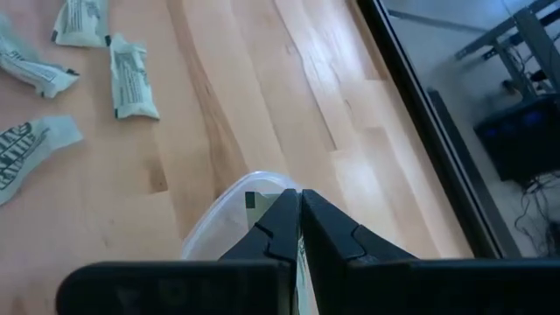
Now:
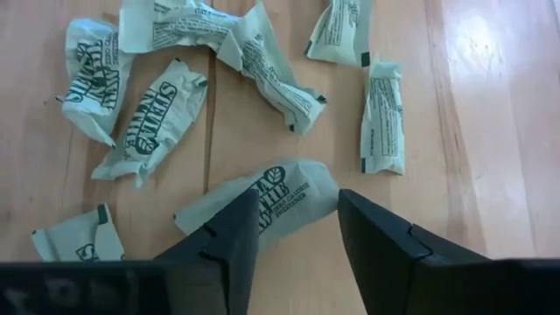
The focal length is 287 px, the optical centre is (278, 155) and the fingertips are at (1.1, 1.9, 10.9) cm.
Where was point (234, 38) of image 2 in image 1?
out of view
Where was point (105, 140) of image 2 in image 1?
out of view
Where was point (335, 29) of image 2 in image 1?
[75, 20]
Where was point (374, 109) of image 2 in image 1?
[120, 74]
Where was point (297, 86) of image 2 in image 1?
[41, 62]
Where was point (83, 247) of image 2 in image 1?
out of view
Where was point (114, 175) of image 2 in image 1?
out of view
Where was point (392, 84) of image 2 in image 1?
[133, 54]
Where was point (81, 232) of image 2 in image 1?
out of view
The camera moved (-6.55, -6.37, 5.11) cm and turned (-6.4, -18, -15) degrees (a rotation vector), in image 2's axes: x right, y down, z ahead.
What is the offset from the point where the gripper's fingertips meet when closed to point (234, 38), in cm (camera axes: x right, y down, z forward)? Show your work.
Match in image 1: out of view, so can't triangulate
Depth ≈ 11.5 cm
Right of the camera = (x - centre x) · depth / focal length = (234 - 278) · 11.5 / 287 = -1.8 cm
Down from the camera = (y - centre y) · depth / focal length = (38 - 155) · 11.5 / 287 = -4.7 cm
Offset = (right, down, depth) - fingertips = (-1.8, -4.7, 11.5) - (1.1, 1.9, 10.9) = (-2.9, -6.6, 0.6) cm
Is that point where the fingertips would close? no
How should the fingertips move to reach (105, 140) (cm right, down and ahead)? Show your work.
Match in image 1: out of view, so can't triangulate
Depth ≈ 9.8 cm
Right of the camera = (x - centre x) · depth / focal length = (105 - 278) · 9.8 / 287 = -5.9 cm
Down from the camera = (y - centre y) · depth / focal length = (140 - 155) · 9.8 / 287 = -0.5 cm
Offset = (right, down, depth) - fingertips = (-5.9, -0.5, 9.8) - (1.1, 1.9, 10.9) = (-7.0, -2.4, -1.1) cm
Is that point where the fingertips would close? no
